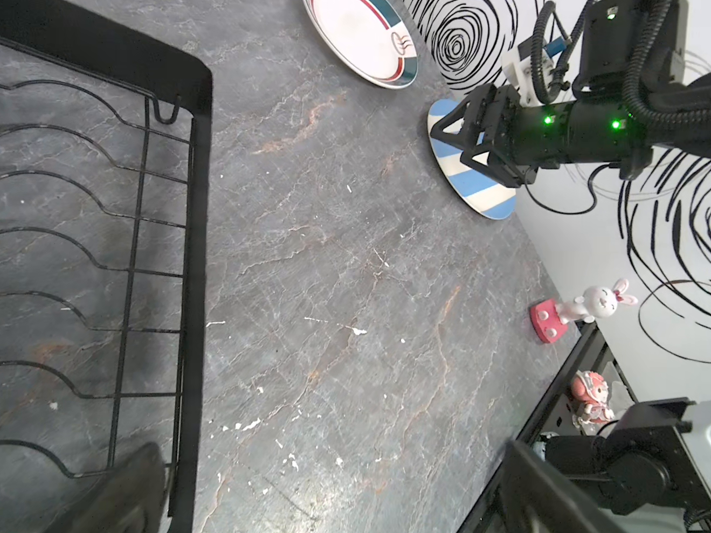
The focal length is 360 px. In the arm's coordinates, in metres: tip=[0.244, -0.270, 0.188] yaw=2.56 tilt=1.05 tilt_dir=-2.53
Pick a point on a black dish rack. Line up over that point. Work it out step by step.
Black dish rack: pixel (17, 187)
Going straight down, the gripper lands at: (177, 455)
Gap right in the image ≈ -0.123 m
Gap up in the image ≈ 0.142 m
Image right, in the arm's axes = (cos(yaw), sin(yaw)) = (cos(2.56), sin(2.56)) = (-0.836, 0.549)
Image up, in the arm's axes = (-sin(yaw), cos(yaw)) = (-0.549, -0.836)
Move = gap right · image right + gap up · image up = -0.123 · (-0.836, 0.549) + 0.142 · (-0.549, -0.836) = (0.025, -0.186) m
New position = tip + move = (0.244, -0.270) + (0.025, -0.186) = (0.269, -0.456) m
Distance to move = √(0.025² + (-0.186)²) = 0.188 m
Already lined up (within 0.02 m)? 0.188 ≥ 0.02, so no
